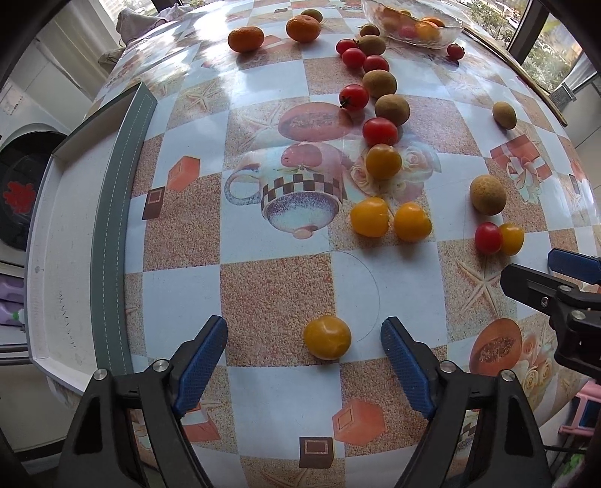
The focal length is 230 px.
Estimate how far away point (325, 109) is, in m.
0.147
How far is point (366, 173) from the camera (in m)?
0.134
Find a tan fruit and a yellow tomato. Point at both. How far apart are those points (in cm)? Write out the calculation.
Tan fruit: at (393, 107), depth ≈ 12.0 cm
Yellow tomato: at (370, 214), depth ≈ 11.4 cm
Gap across the image ≈ 8.0 cm
Depth gap = 12.0 - 11.4 = 0.6 cm
Straight-line distance = √(gap across the image² + depth gap²) = √(8.0² + 0.6²) = 8.0 cm
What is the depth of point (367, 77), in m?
0.131
